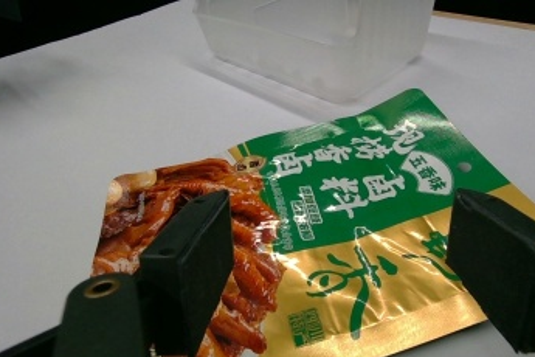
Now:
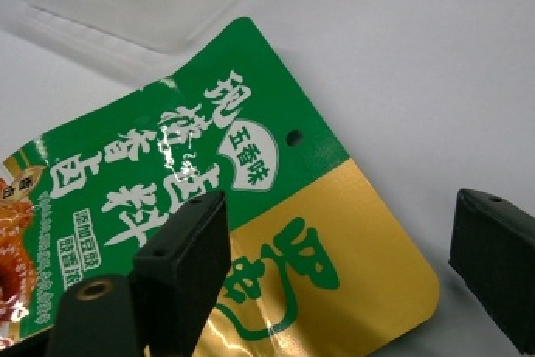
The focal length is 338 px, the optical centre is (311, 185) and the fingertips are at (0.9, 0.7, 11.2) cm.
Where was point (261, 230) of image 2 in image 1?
[446, 217]
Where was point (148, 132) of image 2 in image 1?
[344, 148]
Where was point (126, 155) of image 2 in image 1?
[331, 159]
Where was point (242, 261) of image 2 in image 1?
[436, 233]
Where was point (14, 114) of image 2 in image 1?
[214, 123]
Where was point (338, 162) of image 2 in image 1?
[501, 184]
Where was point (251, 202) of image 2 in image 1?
[436, 200]
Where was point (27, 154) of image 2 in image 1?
[248, 147]
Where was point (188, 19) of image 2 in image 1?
[352, 84]
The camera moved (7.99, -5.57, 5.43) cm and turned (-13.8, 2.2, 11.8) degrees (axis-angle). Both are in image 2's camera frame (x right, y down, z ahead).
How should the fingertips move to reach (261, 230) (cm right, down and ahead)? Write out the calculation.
Same point in image 1: (446, 217)
Lens distortion: small
With the camera's turn undone = (446, 217) rotated by (13.8, -2.2, -11.8) degrees = (428, 109)
Disparity in x = 428 - 261 = 167 px
Pixels from centre = 428 - 311 = 117 px
Depth = (focal length × move right - pixels from centre × move ahead) / disparity = (338 × 7.99 - 117 × 5.43) / 167 = (2700.62 - 635.31) / 167 = 2065.31 / 167 = 12.4 cm
Right of the camera = (x - centre x) × depth / focal length = (261 - 311) × 12.4 / 338 = -1.8 cm
Down from the camera = (y - centre y) × depth / focal length = (230 - 185) × 12.4 / 338 = 1.7 cm
From the fingertips = (right, down, depth) - fingertips = (-1.8, 1.7, 12.4) - (0.9, 0.7, 11.2) = (-2.7, 1.0, 1.2) cm
Would the fingertips close on that exact spot? maybe
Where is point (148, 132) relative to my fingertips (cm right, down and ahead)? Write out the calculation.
Same point in image 1: (344, 148)
Lens distortion: small
With the camera's turn undone = (344, 148) rotated by (13.8, -2.2, -11.8) degrees = (315, 57)
Disparity in x = 315 - 148 = 167 px
Pixels from centre = 315 - 311 = 4 px
Depth = (focal length × move right - pixels from centre × move ahead) / disparity = (338 × 7.99 - 4 × 5.43) / 167 = (2700.62 - 21.72) / 167 = 2678.9 / 167 = 16.0 cm
Right of the camera = (x - centre x) × depth / focal length = (148 - 311) × 16.0 / 338 = -7.7 cm
Down from the camera = (y - centre y) × depth / focal length = (132 - 185) × 16.0 / 338 = -2.5 cm
From the fingertips = (right, down, depth) - fingertips = (-7.7, -2.5, 16.0) - (0.9, 0.7, 11.2) = (-8.6, -3.2, 4.8) cm
Would the fingertips close on that exact spot? no
